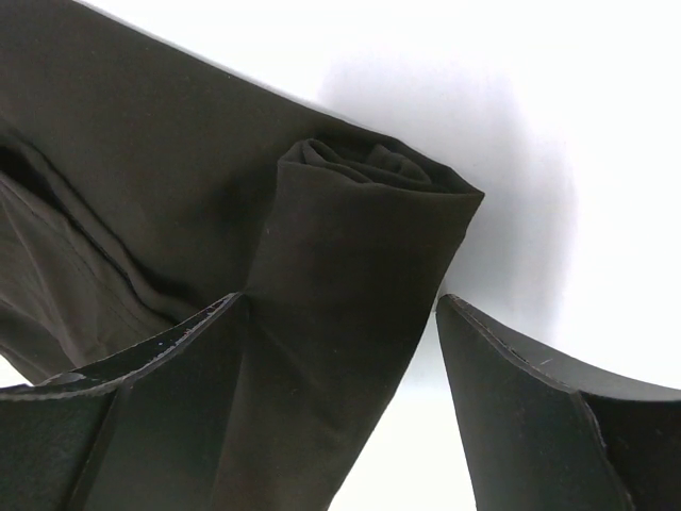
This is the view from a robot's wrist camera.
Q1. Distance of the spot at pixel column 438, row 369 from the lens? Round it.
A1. 0.16m

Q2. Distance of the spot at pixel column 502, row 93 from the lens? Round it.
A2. 0.13m

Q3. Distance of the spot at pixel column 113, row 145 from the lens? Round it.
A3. 0.17m

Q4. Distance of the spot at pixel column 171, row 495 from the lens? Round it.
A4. 0.09m

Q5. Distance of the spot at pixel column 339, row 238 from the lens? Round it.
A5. 0.13m

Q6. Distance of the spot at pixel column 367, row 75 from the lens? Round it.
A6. 0.14m

